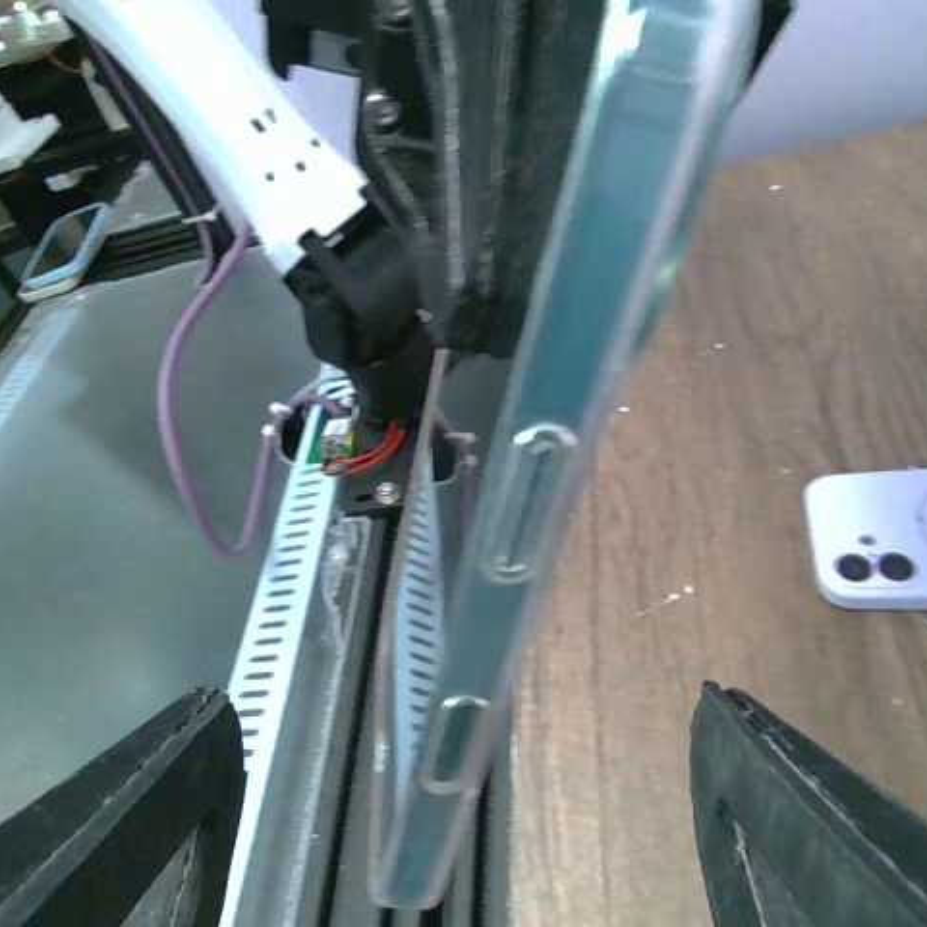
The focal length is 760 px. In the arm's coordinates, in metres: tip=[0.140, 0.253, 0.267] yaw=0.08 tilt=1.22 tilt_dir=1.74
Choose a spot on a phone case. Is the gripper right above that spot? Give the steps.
Phone case: pixel (673, 62)
Where the gripper would land: (468, 735)
Gap right in the image ≈ 0.033 m
Gap up in the image ≈ 0.022 m
Image right, in the arm's axes = (cos(yaw), sin(yaw)) = (cos(0.08), sin(0.08)) = (0.997, 0.080)
Image up, in the arm's axes = (-sin(yaw), cos(yaw)) = (-0.080, 0.997)
Move = gap right * image right + gap up * image up = 0.033 * (0.997, 0.080) + 0.022 * (-0.080, 0.997) = (0.031, 0.025) m
Goal = tip + move = (0.140, 0.253) + (0.031, 0.025) = (0.171, 0.278) m
Length of the move = sqrt(0.031^2 + 0.025^2) = 0.040 m
Lined up (within 0.02 m)? 0.040 >= 0.02, so no
